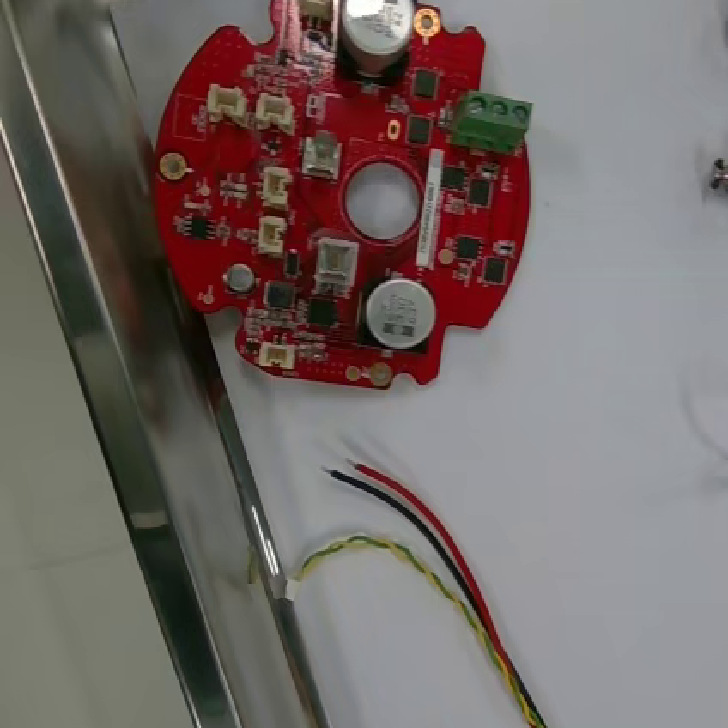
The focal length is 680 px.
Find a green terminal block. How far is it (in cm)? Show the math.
Pixel: (485, 122)
Endpoints: (455, 115), (528, 130)
Size in pixels = sqrt((528 - 455)**2 + (130 - 115)**2) = 75 px
True size ~ 1.7 cm
Depth = focal length * true size / size in pixels = 680 * 1.7 / 75 = 15.4 cm
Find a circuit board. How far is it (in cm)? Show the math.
Pixel: (253, 175)
Endpoints: (155, 161), (528, 207)
Size in pixels = sqrt((528 - 155)**2 + (207 - 161)**2) = 376 px
True size ~ 9.1 cm
Depth = focal length * true size / size in pixels = 680 * 9.1 / 376 = 16.5 cm
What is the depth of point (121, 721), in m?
0.198
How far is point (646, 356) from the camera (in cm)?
17.6
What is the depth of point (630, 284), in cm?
17.4
